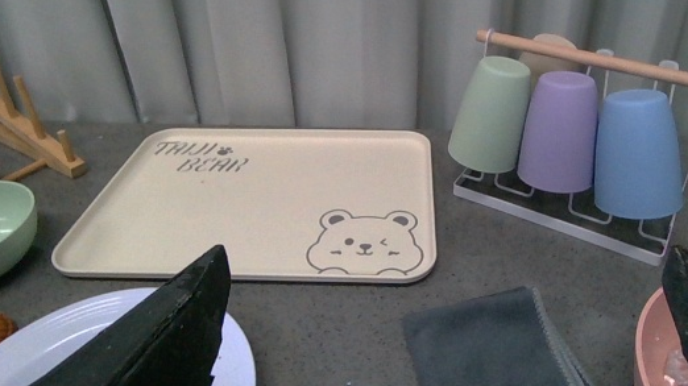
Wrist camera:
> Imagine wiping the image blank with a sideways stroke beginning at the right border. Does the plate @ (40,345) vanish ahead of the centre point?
No.
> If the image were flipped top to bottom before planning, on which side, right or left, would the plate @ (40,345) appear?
Left.
